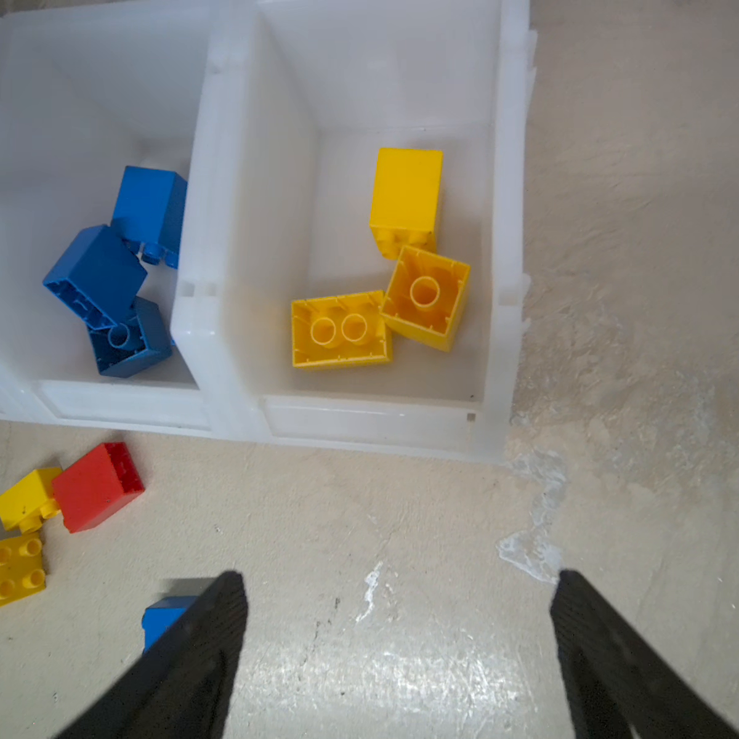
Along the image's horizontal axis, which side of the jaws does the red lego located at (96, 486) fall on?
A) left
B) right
A
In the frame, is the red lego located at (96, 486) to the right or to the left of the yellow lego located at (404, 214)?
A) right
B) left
B
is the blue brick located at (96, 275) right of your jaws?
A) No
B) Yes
A
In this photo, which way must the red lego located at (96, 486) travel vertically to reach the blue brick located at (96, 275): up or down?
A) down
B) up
B
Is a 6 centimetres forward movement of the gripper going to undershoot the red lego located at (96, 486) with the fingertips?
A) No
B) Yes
B
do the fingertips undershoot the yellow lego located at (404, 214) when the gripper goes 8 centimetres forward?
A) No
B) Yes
B
